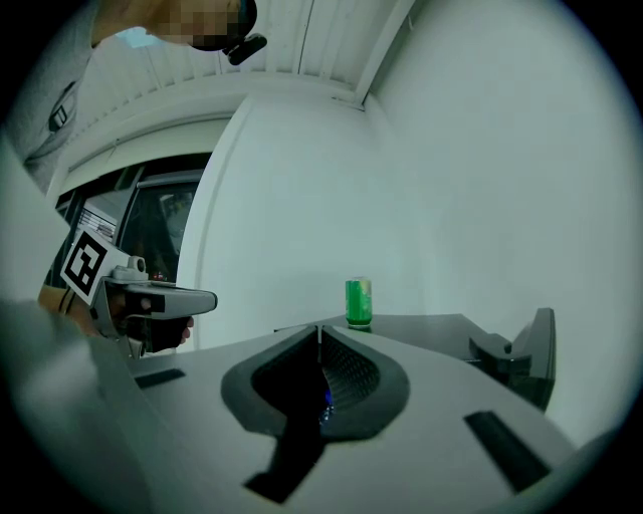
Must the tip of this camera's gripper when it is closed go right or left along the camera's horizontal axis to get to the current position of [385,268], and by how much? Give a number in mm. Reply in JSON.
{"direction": "right", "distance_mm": 307}

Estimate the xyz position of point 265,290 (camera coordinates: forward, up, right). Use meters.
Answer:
(0.559, -0.140, -0.217)

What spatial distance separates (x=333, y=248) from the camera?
0.65 metres

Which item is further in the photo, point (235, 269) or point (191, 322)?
point (235, 269)

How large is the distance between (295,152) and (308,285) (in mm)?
723

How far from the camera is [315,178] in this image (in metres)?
0.73

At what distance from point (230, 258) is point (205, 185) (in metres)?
0.40

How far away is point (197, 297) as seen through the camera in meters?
0.14

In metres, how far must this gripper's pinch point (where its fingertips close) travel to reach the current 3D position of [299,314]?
0.50

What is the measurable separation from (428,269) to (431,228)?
0.18 meters

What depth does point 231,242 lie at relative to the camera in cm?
57.4

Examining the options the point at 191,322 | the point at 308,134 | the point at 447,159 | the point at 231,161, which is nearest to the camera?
the point at 191,322

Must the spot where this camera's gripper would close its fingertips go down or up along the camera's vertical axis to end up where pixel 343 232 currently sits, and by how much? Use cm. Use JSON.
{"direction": "up", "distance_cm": 15.5}

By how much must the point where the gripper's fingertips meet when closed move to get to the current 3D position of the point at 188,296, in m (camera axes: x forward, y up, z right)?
(0.029, 0.005, -0.144)

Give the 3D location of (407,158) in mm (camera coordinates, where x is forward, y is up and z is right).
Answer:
(692, 537, 475)

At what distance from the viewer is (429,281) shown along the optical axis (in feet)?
1.82

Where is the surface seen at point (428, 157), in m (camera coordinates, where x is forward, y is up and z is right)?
(0.563, 0.468, 0.511)

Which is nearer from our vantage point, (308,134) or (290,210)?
(290,210)

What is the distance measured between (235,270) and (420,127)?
1129 mm

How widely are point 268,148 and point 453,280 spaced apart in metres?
1.10

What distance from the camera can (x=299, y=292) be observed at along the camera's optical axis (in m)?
0.58

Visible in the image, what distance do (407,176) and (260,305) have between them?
36.91 inches

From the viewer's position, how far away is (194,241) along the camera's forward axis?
1.703 feet

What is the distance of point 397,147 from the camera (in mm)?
736

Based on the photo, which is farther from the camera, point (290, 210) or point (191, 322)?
point (290, 210)

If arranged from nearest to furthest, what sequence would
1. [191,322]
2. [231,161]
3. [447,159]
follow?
[191,322]
[447,159]
[231,161]

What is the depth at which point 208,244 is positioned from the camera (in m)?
0.55
